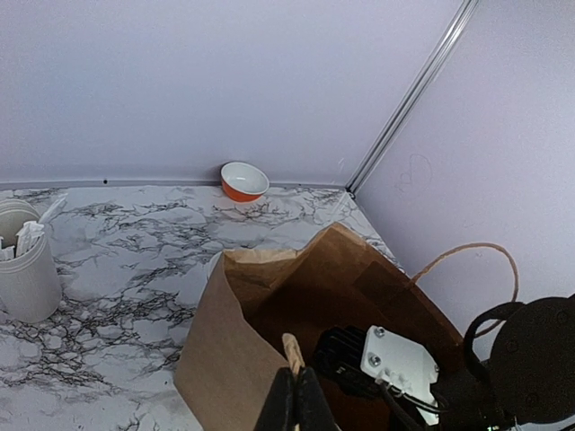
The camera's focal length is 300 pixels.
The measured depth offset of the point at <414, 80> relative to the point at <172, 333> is 348 mm.
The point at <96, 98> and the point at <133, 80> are 80 mm apart.
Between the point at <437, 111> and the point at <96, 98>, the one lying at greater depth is the point at <437, 111>.
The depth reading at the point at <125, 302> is 425 mm.
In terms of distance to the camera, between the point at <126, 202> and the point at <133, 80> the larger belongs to the point at <126, 202>.
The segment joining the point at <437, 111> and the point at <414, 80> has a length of 118 mm.
